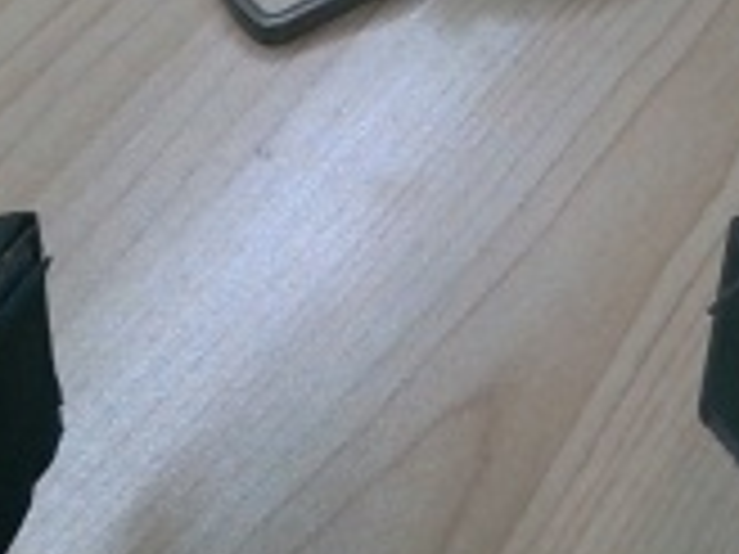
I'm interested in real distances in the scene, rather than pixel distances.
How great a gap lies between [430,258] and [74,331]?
0.057 meters

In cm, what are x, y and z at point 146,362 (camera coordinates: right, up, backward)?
(-3.4, -1.3, -14.6)

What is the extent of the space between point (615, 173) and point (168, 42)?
0.264 feet

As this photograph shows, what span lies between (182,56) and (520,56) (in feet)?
0.197

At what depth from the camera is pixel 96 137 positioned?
0.162 meters

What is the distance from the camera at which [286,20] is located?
0.169 metres

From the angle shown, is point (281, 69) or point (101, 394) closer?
point (101, 394)

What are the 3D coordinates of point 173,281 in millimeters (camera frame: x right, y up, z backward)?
(-31, -1, -152)

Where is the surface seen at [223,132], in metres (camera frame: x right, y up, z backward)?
(-0.025, 0.024, -0.164)

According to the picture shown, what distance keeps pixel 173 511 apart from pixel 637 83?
10.9 cm

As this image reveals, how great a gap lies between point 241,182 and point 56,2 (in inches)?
1.95

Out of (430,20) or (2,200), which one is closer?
(2,200)

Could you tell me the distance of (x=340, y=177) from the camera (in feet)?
0.535

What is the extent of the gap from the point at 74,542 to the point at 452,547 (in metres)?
0.054

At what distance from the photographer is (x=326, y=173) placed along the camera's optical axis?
163mm

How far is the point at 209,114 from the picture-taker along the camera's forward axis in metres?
0.166

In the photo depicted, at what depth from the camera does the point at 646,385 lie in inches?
6.04

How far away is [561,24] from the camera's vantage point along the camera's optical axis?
18.1 cm

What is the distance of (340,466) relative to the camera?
14.3 centimetres

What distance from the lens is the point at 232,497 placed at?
0.140 m
